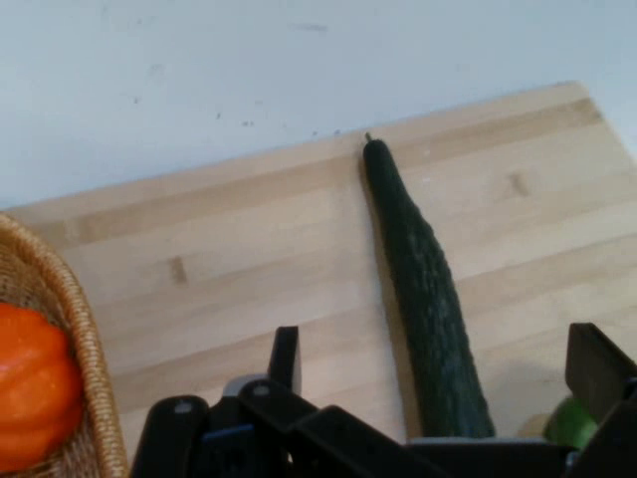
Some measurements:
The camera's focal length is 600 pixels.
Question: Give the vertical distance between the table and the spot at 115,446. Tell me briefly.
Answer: Relative to the table, the height of the spot at 115,446 is 8.1 cm.

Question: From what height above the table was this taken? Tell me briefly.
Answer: The lens's height over the table is 36.4 cm.

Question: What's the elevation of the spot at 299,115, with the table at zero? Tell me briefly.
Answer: The spot at 299,115 is 0.0 cm above the table.

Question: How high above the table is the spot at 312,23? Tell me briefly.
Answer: Measured up from the table, the spot at 312,23 is at 0.0 cm.

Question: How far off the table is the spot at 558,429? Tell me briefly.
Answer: Measured up from the table, the spot at 558,429 is at 5.2 cm.

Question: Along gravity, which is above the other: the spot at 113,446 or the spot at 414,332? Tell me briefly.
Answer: The one that's higher is the spot at 113,446.

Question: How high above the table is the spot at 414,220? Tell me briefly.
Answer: The spot at 414,220 is 3.5 cm above the table.

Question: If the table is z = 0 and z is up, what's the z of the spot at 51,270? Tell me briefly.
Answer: Relative to the table, the height of the spot at 51,270 is 8.5 cm.

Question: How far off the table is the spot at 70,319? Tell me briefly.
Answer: The spot at 70,319 is 8.2 cm above the table.

